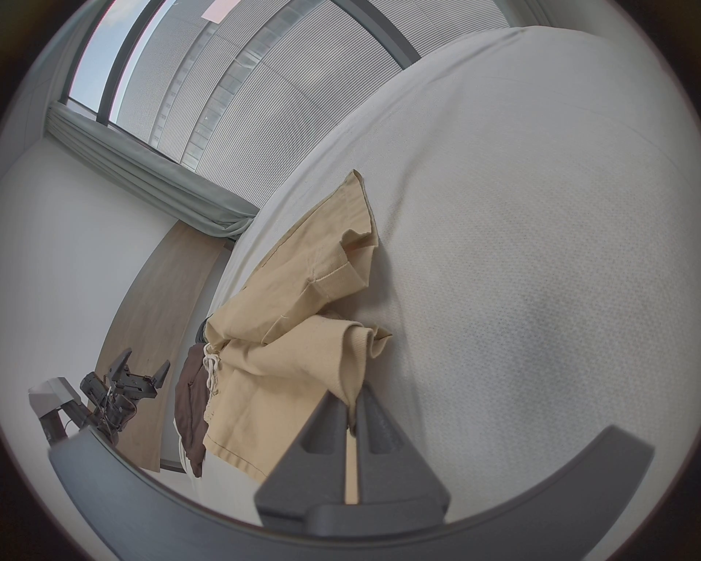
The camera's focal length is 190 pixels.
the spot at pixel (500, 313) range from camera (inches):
2.7
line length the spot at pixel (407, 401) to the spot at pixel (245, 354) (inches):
6.5
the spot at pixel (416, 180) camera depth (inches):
5.8
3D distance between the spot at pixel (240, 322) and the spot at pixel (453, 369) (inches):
6.3
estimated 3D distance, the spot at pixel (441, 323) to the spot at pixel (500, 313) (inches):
1.1
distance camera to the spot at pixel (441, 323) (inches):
3.4
